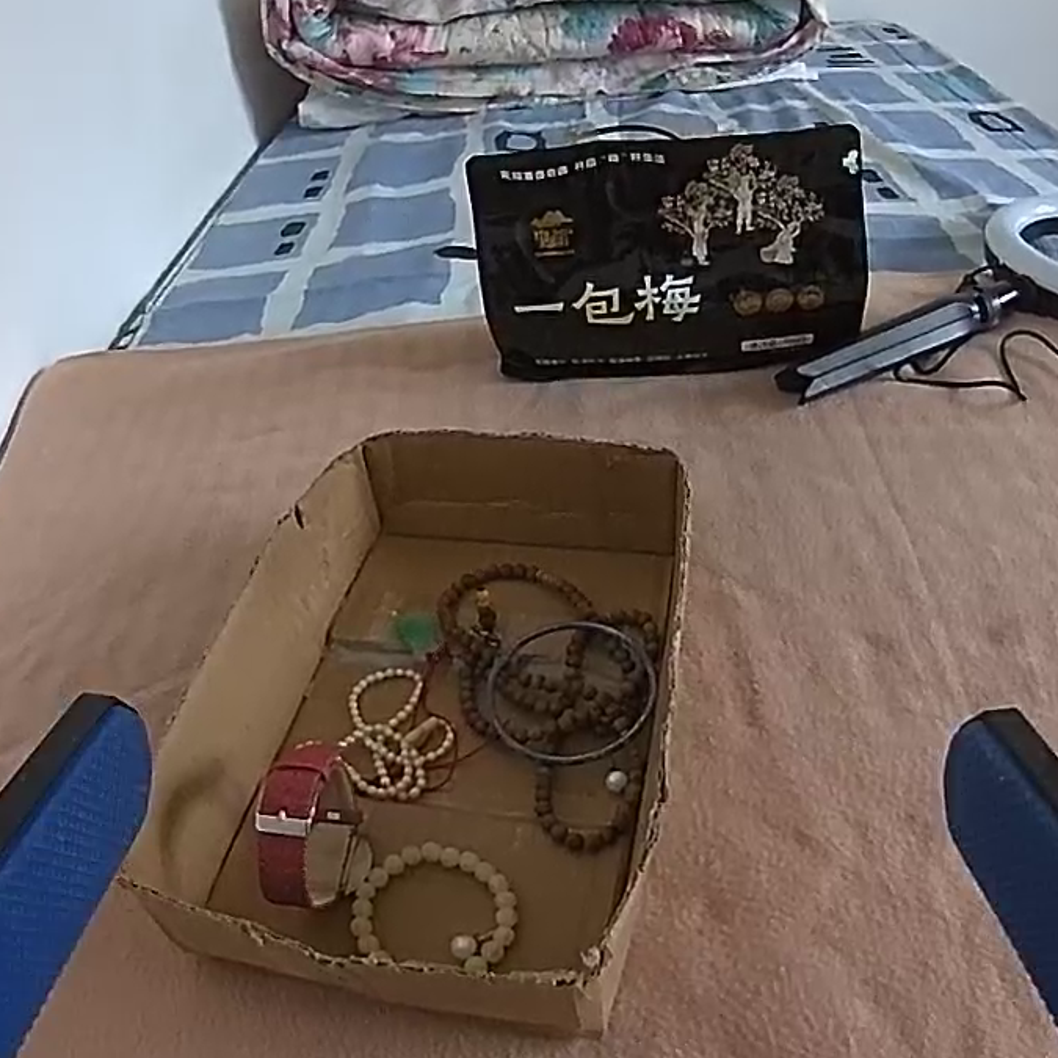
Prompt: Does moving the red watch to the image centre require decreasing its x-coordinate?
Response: no

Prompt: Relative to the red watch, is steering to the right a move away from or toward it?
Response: away from

